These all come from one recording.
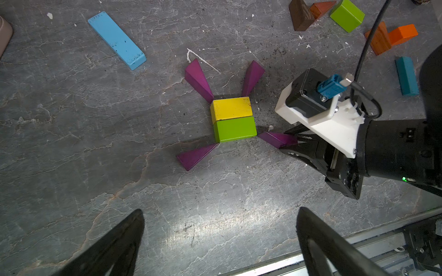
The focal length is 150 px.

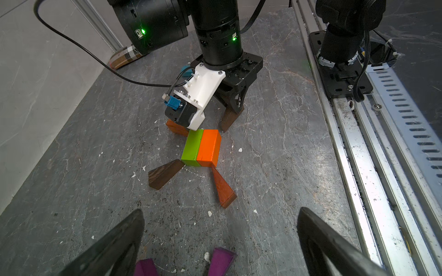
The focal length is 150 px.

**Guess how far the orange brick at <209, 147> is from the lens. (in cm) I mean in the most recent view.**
27.2 centimetres.

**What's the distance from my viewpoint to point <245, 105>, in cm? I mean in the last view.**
33.7 centimetres.

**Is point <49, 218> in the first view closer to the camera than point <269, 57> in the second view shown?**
Yes.

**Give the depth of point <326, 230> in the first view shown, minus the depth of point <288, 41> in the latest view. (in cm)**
-34.0 centimetres.

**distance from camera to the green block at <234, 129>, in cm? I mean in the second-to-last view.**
22.8 centimetres.

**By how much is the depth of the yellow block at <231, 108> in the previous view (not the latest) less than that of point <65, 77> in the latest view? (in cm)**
26.9 centimetres.

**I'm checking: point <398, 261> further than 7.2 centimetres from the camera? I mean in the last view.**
Yes.

